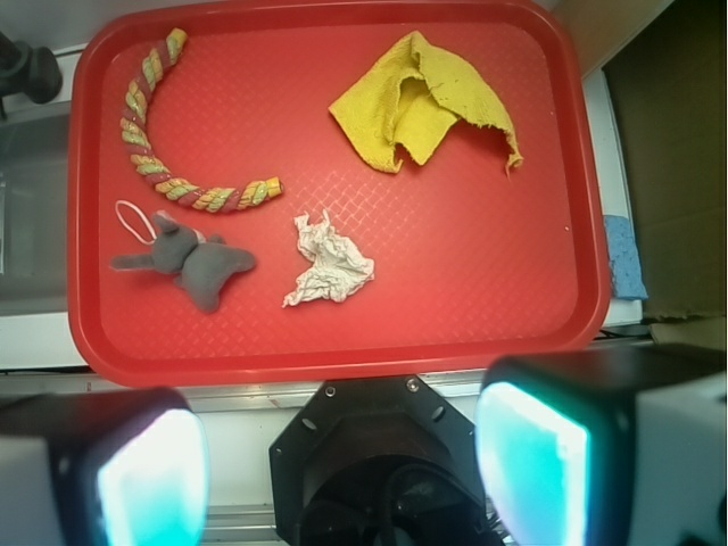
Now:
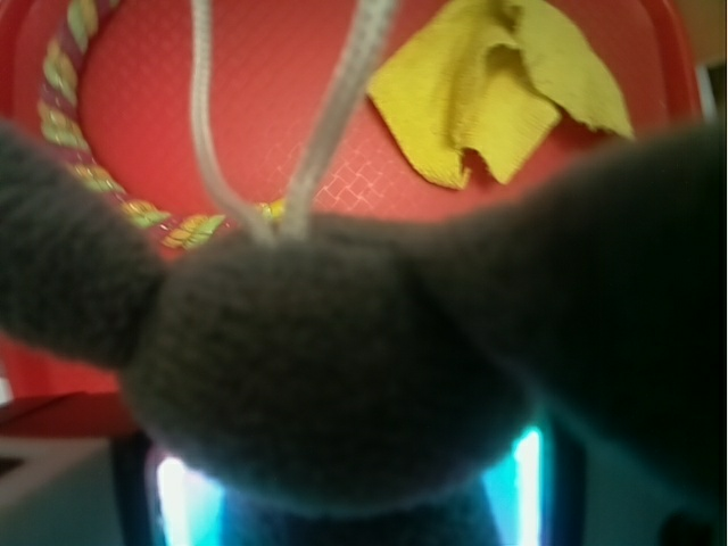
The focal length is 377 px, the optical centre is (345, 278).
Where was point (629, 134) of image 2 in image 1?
[509, 129]
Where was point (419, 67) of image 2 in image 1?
[363, 96]
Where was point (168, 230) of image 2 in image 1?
[199, 195]
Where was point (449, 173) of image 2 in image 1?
[386, 160]
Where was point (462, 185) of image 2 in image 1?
[396, 170]
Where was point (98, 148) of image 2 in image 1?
[156, 148]
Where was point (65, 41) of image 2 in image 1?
[141, 83]
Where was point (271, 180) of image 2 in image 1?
[268, 169]
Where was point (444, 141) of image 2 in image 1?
[382, 141]
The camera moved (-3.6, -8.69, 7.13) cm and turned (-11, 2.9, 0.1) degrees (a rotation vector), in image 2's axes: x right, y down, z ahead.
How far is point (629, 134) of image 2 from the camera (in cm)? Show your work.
Same point in image 1: (509, 129)
Lens distortion: too large to triangulate
Depth ~ 17.5 cm
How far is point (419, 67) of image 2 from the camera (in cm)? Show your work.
Same point in image 1: (363, 96)
Lens distortion: small
With the camera's turn undone = (363, 96) rotated by (11, -2.9, -0.1) degrees = (344, -3)
Disparity in x = 344 - 419 = -75 px
Pixels from centre = 344 - 345 = -1 px
Depth = (focal length * move right - pixels from centre * move ahead) / disparity = (377 * (-3.6) - (-1) * 7.13) / (-75) = (-1357.2 - (-7.13)) / (-75) = -1350.07 / (-75) = 18.0 cm
